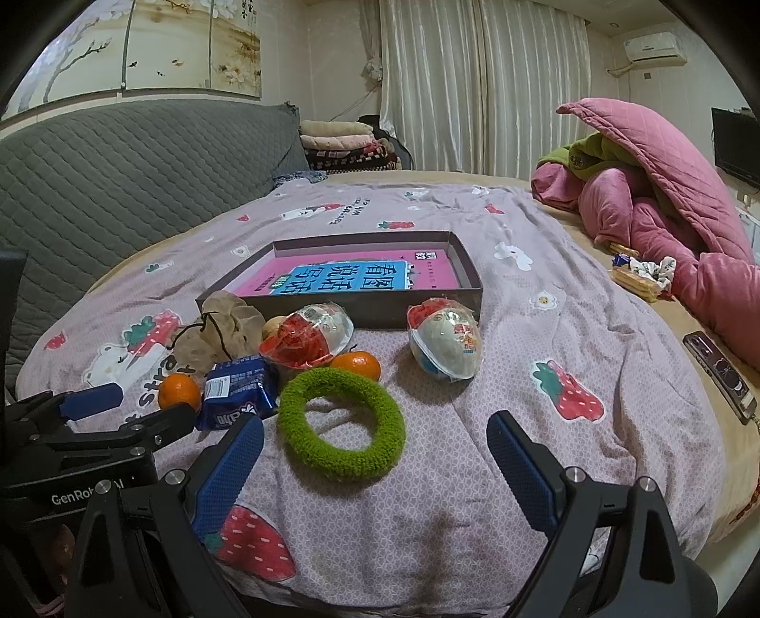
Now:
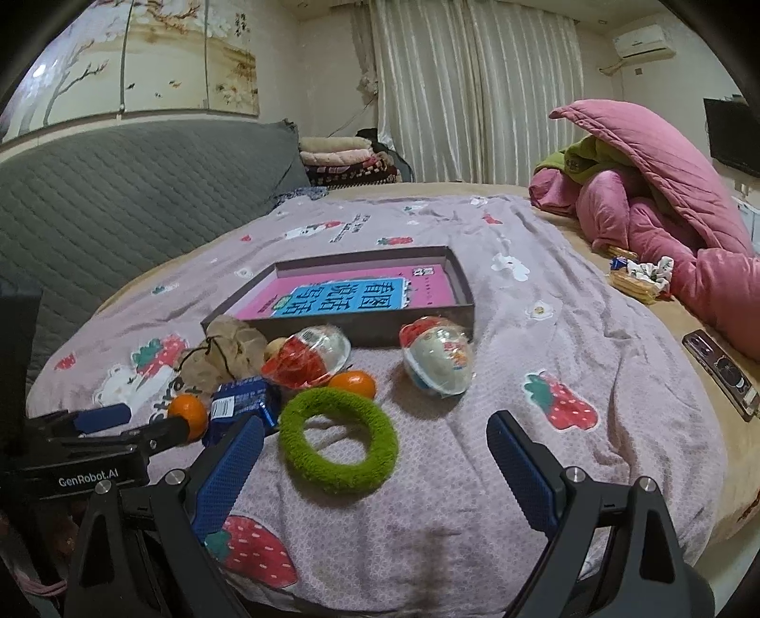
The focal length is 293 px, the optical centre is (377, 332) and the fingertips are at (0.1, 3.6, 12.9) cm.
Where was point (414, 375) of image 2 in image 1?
[422, 358]
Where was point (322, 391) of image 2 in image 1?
[325, 371]
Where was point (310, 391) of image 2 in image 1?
[312, 372]
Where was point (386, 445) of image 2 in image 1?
[393, 430]
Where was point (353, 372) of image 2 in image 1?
[356, 352]
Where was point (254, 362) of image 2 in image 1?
[251, 340]
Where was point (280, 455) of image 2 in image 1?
[278, 439]
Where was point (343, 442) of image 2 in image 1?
[345, 426]
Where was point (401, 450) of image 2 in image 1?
[408, 436]
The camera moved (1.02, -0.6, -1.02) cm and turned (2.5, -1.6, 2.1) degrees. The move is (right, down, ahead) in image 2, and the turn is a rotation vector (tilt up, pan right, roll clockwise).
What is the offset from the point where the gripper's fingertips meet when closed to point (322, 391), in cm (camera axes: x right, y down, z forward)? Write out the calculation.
Match in image 1: (325, 371)
Lens distortion: small
Corrected for the turn = (325, 371) rotated by (-2.5, 1.6, -2.1) degrees = (335, 386)
Parallax in x = 335 − 322 = 13 px
Pixels from centre = 335 − 377 = -42 px
Depth = (focal length × move right − pixels from centre × move ahead) / parallax = (293 × 1.02 − (-42) × (-1.02)) / 13 = (298.86 − 42.84) / 13 = 256.02 / 13 = 19.7 cm
Right of the camera = (x − centre x) × depth / focal length = (322 − 377) × 19.7 / 293 = -3.7 cm
Down from the camera = (y − centre y) × depth / focal length = (391 − 332) × 19.7 / 293 = 4.0 cm
Offset = (right, down, depth) − fingertips = (-3.7, 4.0, 19.7) − (0.1, 3.6, 12.9) = (-3.8, 0.4, 6.8) cm
Between the fingers? no
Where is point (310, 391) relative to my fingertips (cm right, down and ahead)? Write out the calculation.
Match in image 1: (312, 372)
Lens distortion: small
Corrected for the turn = (312, 372) rotated by (-2.5, 1.6, -2.1) degrees = (322, 387)
Parallax in x = 322 − 310 = 12 px
Pixels from centre = 322 − 377 = -55 px
Depth = (focal length × move right − pixels from centre × move ahead) / parallax = (293 × 1.02 − (-55) × (-1.02)) / 12 = (298.86 − 56.1) / 12 = 242.76 / 12 = 20.2 cm
Right of the camera ≈ -4.7 cm
Down from the camera ≈ 4.2 cm
Offset = (right, down, depth) − fingertips = (-4.7, 4.2, 20.2) − (0.1, 3.6, 12.9) = (-4.8, 0.6, 7.3) cm
Between the fingers? no
